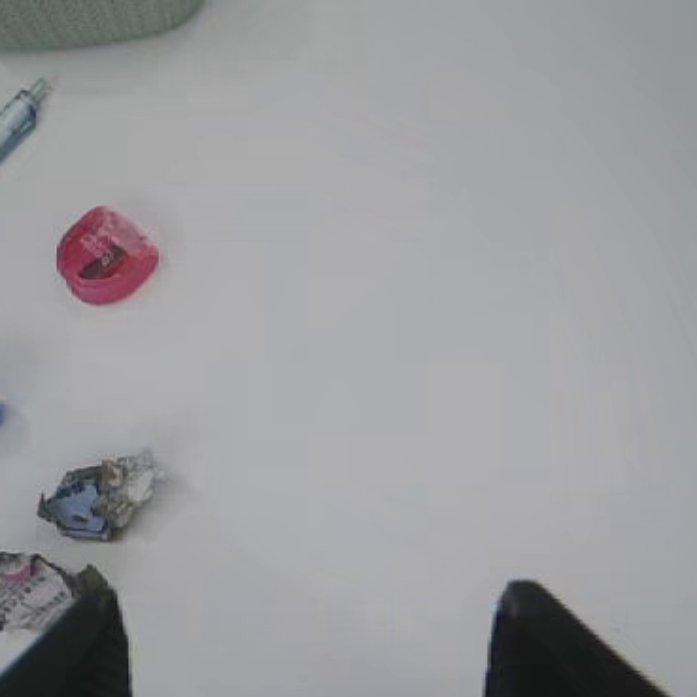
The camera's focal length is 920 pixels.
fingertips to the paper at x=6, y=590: 266 millimeters
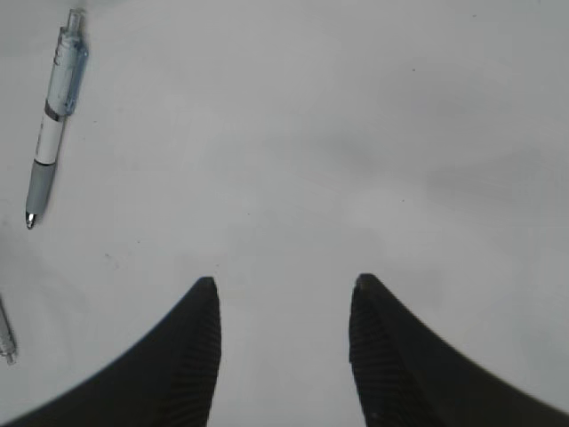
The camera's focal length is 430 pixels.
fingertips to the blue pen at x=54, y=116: 208 millimeters
